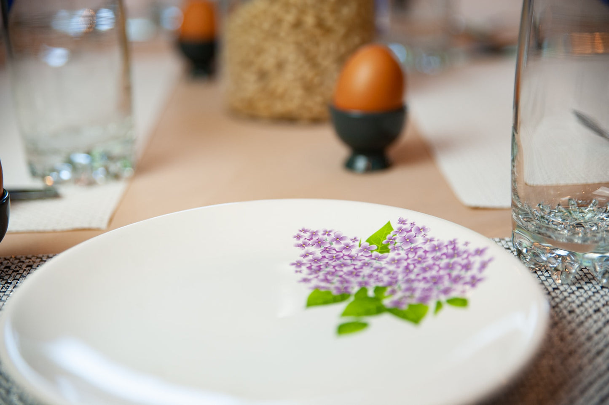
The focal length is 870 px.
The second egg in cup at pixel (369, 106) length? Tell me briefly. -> 84 millimetres, roughly.
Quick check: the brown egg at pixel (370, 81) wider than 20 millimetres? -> Yes.
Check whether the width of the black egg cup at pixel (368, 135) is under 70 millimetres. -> Yes.
